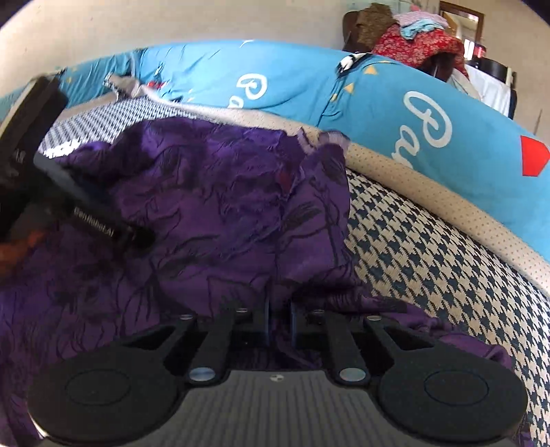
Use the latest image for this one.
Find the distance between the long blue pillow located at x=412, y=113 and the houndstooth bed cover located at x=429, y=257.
About 8.2 inches, straight-line.
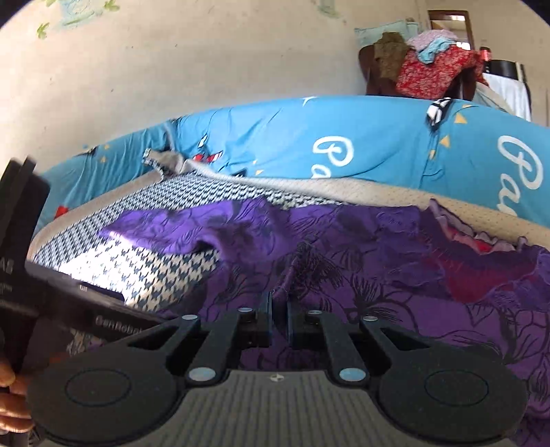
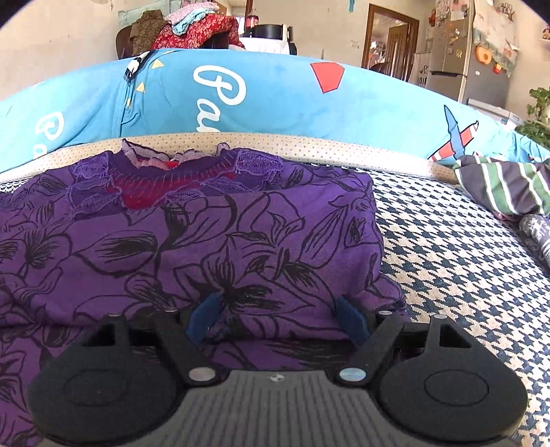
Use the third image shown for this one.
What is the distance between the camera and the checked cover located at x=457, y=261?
8.4 inches.
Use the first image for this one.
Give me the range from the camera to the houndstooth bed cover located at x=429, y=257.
9.2 inches from the camera.
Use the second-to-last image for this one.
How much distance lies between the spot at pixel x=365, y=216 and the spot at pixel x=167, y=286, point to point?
10.7 inches or so.
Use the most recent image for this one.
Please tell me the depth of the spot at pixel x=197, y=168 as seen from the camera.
That's 10.9 inches.
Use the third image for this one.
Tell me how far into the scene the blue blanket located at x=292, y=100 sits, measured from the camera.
The camera is 13.8 inches from the blue blanket located at x=292, y=100.
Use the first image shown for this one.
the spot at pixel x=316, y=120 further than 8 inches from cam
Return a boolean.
true
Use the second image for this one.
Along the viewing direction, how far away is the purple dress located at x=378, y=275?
Its depth is about 9.5 inches.
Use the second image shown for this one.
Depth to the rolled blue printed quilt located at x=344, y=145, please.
15.7 inches from the camera.
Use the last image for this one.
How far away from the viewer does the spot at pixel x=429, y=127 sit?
It's roughly 15.5 inches from the lens.
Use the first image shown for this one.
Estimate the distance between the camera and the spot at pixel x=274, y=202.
It's about 10.3 inches away.
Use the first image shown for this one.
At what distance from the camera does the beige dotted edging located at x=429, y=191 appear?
Approximately 11.3 inches.
